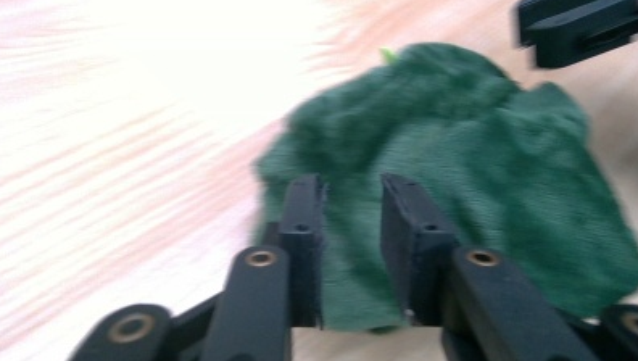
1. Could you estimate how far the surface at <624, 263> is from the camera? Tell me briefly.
It's 4.7 in away.
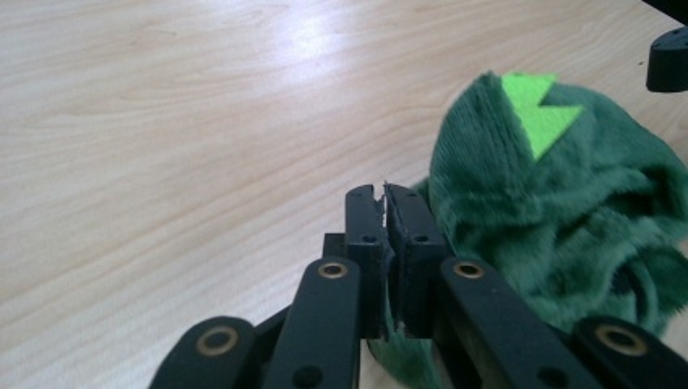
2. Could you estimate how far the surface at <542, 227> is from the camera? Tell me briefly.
It's 5.5 in away.
